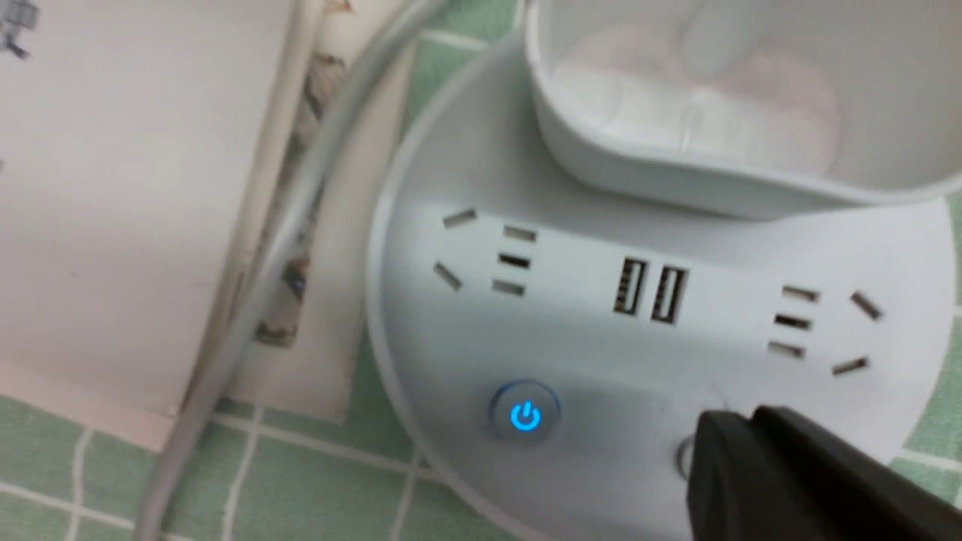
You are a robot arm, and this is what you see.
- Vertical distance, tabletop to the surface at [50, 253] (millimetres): 31
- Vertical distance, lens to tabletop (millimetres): 181
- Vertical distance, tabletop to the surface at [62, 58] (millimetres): 29
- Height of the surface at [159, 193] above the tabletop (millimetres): 30
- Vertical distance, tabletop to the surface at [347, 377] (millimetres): 0
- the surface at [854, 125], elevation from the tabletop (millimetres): 24
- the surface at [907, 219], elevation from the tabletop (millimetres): 25
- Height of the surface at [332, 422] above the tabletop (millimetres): 0
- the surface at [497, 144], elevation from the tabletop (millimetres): 25
